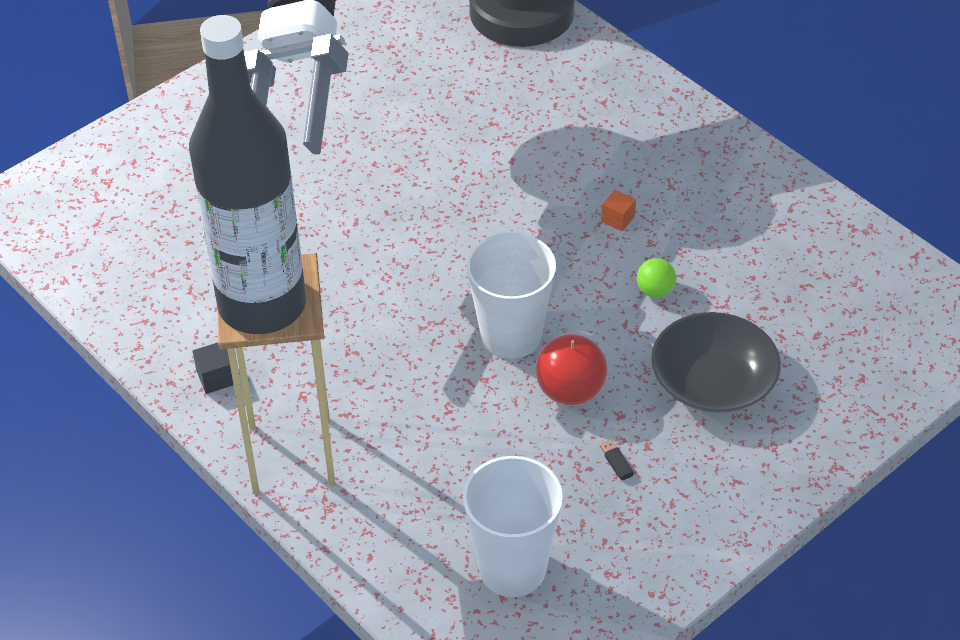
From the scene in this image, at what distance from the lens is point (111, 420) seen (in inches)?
103.26

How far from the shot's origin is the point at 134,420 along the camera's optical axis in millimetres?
2622

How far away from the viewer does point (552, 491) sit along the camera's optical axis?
5.366 ft

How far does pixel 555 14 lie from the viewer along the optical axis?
7.035 ft

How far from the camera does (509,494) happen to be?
1.671 meters

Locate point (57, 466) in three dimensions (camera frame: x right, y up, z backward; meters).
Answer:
(-0.574, -0.199, -2.572)

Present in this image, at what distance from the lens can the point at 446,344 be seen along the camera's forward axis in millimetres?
1873

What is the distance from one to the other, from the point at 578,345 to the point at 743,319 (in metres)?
0.178

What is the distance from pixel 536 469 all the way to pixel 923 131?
5.071ft

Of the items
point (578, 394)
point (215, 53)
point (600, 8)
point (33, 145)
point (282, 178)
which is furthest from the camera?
point (600, 8)

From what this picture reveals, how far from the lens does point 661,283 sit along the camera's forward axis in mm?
1881

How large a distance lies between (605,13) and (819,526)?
1596 mm

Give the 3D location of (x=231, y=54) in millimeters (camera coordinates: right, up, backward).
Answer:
(-182, 195, -1388)

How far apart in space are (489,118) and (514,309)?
365mm

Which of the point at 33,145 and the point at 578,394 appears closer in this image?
the point at 578,394

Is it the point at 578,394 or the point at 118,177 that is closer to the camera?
the point at 578,394

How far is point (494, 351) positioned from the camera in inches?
73.15
